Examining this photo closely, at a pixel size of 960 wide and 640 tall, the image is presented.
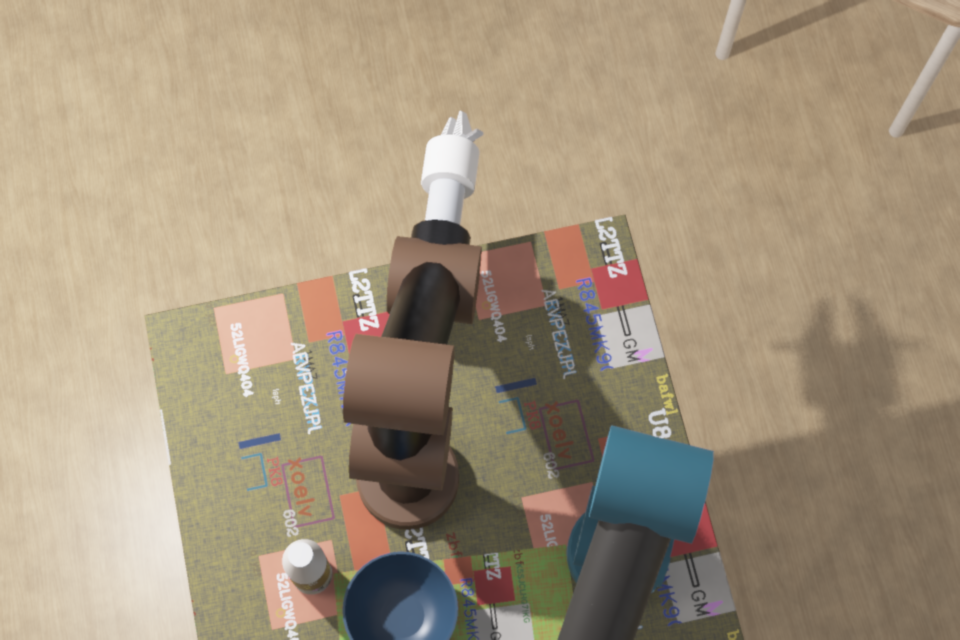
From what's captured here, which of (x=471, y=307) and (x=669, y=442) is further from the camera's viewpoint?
(x=471, y=307)

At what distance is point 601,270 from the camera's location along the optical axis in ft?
7.082

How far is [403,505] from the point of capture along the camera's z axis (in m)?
2.013

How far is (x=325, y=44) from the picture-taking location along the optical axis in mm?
3132

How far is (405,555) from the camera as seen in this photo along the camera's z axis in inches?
77.50

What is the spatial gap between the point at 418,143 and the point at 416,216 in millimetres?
157

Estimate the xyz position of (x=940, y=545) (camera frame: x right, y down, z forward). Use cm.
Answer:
(83.8, 41.0, 279.7)

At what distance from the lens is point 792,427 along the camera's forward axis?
2.869 m

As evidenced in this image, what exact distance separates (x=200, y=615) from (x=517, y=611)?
16.24 inches

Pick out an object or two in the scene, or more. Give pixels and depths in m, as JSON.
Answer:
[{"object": "bottle", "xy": [307, 566], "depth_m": 1.894}]

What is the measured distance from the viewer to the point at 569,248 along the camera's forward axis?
2.170 metres

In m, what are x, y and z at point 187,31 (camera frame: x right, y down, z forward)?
(-0.598, -0.589, 3.141)

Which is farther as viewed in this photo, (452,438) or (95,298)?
(95,298)

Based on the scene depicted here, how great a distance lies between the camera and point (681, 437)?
208.0 centimetres

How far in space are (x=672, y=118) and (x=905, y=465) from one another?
32.19 inches

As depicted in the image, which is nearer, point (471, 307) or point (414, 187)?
point (471, 307)

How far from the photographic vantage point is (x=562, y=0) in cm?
316.7

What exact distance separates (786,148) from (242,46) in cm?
111.6
